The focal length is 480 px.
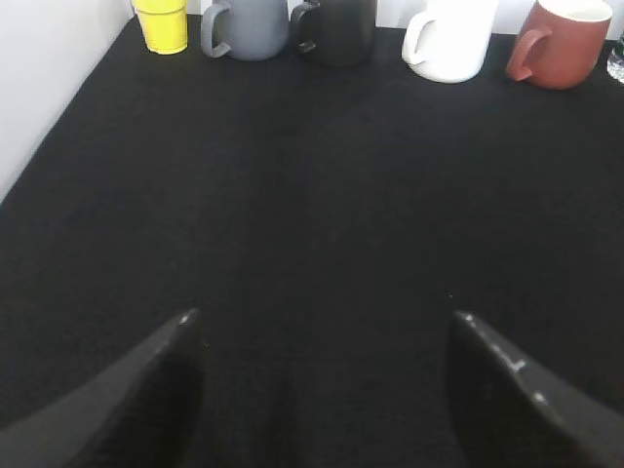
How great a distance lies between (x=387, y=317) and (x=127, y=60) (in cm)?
40.1

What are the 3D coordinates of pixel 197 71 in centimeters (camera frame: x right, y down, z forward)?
(-12.0, -15.3, 50.3)

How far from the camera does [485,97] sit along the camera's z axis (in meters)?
0.474

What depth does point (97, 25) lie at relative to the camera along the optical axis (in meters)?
0.523

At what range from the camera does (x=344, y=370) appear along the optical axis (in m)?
0.272

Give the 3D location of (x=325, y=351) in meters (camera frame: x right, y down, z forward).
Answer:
(0.008, 0.078, 0.280)

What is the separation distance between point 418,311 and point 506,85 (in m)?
0.300

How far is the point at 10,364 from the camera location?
273 mm

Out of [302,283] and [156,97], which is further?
[156,97]

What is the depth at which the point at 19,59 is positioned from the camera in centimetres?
40.6

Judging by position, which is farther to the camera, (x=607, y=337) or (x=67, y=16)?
(x=67, y=16)

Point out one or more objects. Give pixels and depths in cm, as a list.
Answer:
- yellow cup (162, 24): 50.7 cm

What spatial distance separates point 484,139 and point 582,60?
0.463 feet

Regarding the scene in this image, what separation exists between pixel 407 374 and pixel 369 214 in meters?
0.126

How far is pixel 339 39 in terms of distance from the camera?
1.630 ft

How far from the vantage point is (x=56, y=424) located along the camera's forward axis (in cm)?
6.7

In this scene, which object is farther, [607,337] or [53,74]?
[53,74]

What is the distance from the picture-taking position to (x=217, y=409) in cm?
25.6
